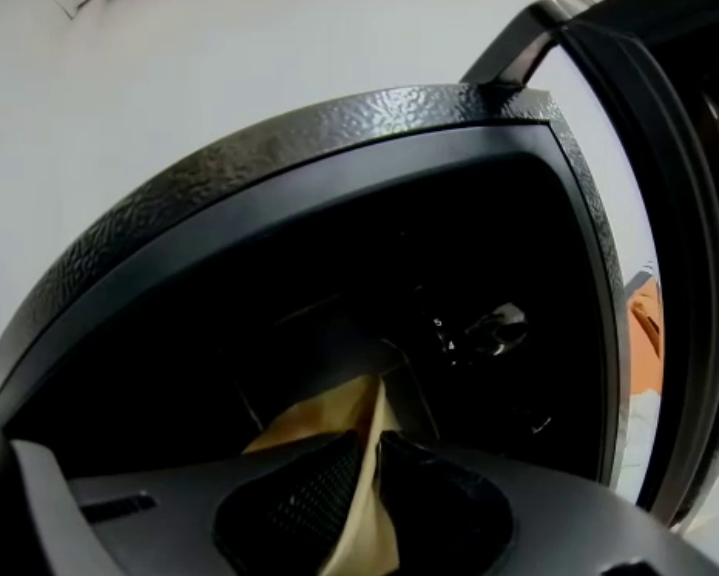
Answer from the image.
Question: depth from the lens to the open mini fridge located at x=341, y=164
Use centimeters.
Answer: Looks like 6.2cm.

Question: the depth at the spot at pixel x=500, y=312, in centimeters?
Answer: Looks like 11.4cm.

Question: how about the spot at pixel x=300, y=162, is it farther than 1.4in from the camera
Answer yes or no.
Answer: Yes.

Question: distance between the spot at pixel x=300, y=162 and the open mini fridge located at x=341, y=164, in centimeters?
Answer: It's about 1.1cm.

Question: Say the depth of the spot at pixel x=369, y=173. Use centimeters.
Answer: Its depth is about 6.4cm.

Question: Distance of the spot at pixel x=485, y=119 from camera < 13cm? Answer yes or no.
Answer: Yes.

